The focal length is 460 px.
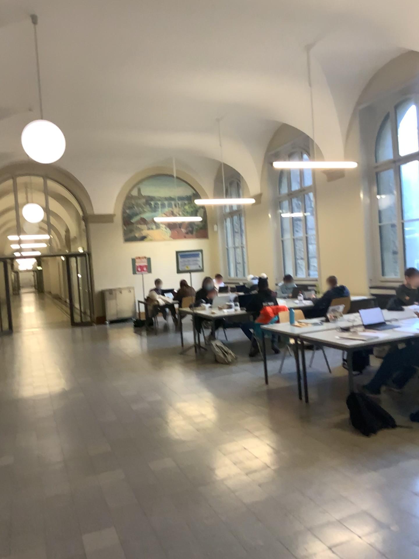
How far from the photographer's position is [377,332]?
452cm

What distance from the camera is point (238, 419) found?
4.37 metres

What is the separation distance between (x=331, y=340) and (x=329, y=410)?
69 centimetres

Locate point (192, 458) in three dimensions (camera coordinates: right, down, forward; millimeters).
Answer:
(-129, 1444, 3607)

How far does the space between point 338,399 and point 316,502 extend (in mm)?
2022

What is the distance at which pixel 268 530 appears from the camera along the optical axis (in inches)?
103

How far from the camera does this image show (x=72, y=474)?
350 centimetres

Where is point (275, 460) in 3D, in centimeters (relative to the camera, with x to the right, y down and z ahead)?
(50, 141, 348)

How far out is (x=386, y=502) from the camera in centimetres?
281

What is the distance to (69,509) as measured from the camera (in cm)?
300

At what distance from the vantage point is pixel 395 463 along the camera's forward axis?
3.31 meters

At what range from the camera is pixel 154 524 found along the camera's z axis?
2.76m

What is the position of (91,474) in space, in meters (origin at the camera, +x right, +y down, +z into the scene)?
(-0.88, 1.51, 3.48)

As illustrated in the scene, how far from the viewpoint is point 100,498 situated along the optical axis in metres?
3.11
